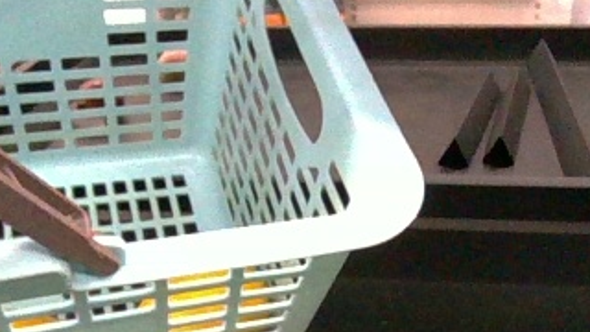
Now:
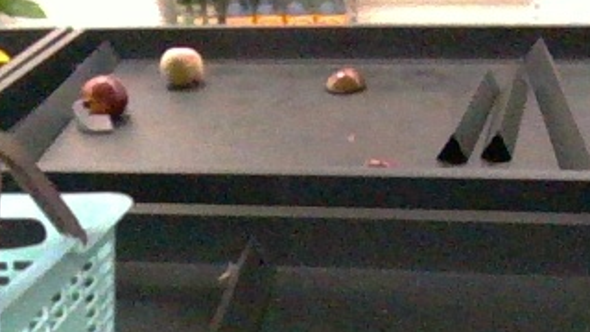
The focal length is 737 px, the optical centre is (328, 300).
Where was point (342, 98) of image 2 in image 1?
hidden
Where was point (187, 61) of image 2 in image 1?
hidden
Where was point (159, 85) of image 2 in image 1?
hidden
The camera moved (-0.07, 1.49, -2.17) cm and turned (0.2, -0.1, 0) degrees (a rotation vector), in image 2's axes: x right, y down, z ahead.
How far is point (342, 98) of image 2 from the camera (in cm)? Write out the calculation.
Match in image 1: hidden, so can't triangulate
Depth by eye ≈ 141.8 cm
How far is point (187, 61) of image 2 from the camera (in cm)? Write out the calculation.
Match in image 1: hidden, so can't triangulate
Depth by eye ≈ 150.9 cm
